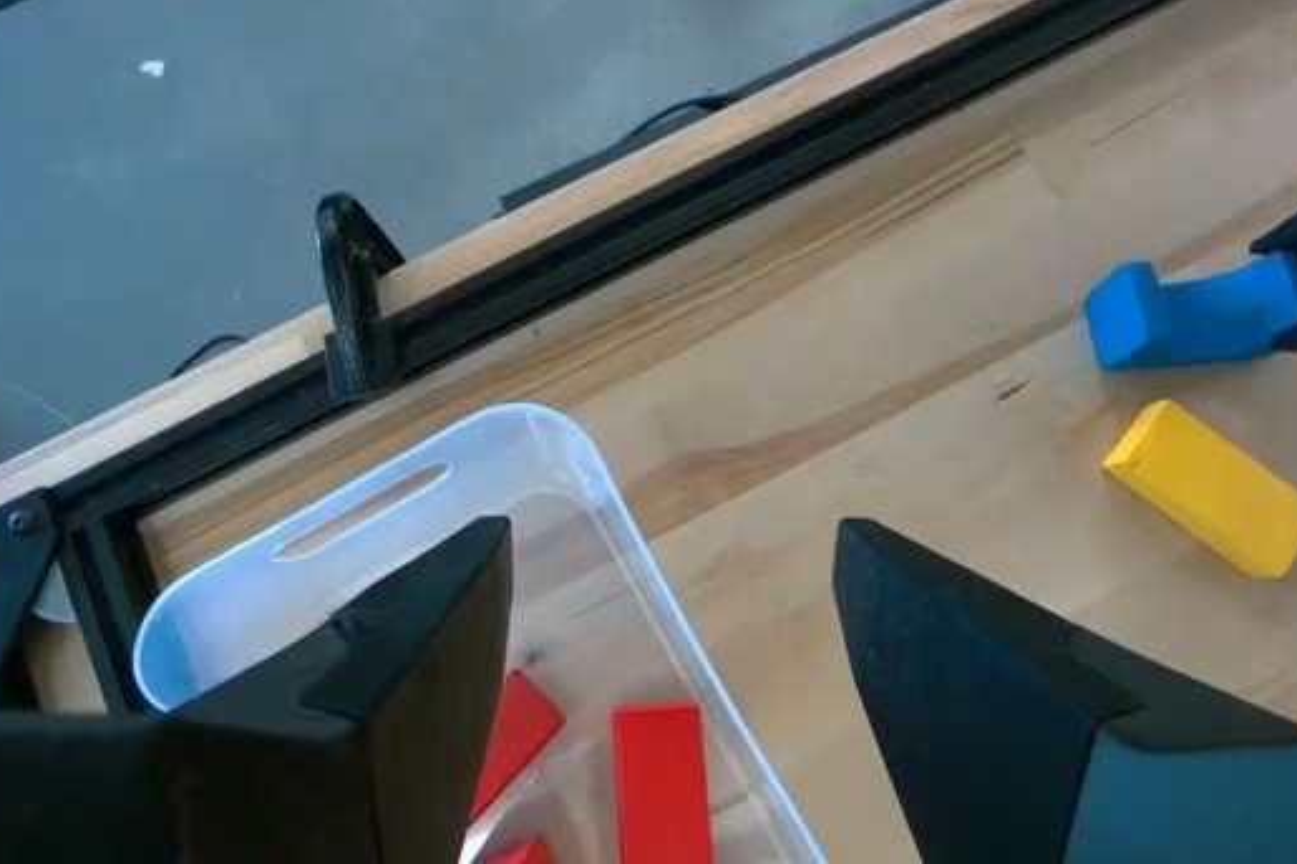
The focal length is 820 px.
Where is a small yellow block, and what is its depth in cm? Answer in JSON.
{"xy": [1179, 464], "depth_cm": 27.7}
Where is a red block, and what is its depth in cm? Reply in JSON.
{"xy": [666, 827], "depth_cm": 25.7}
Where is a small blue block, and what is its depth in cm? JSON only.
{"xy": [1207, 321], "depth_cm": 28.4}
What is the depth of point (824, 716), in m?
0.28
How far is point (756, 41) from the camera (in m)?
1.34
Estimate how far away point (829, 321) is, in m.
0.31
